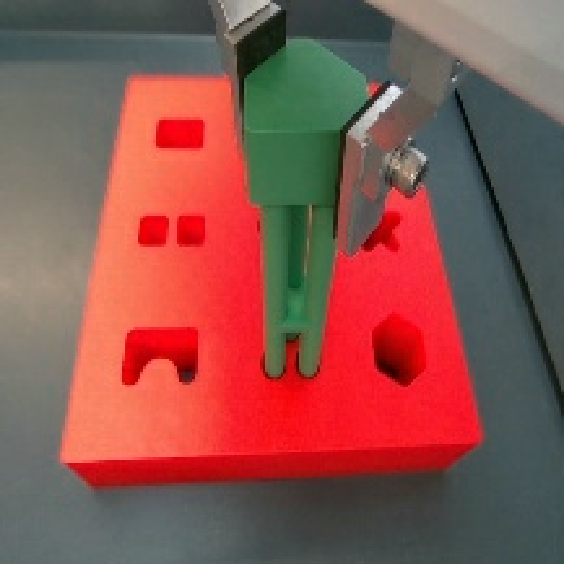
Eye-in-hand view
When you look at this photo, can you tell me which of the two, the surface at (131,16) or the surface at (380,326), is positioned farther away from the camera that took it?
The surface at (131,16)
I'd like to know which is nearer the camera: the surface at (6,136) or the surface at (320,497).
The surface at (320,497)
The surface at (554,185) — depth?
12.7in
Which is the closer of the two, the surface at (141,154) or the surface at (471,235)?
The surface at (141,154)
Find the distance between the surface at (141,154) and the surface at (471,235).
10.9in
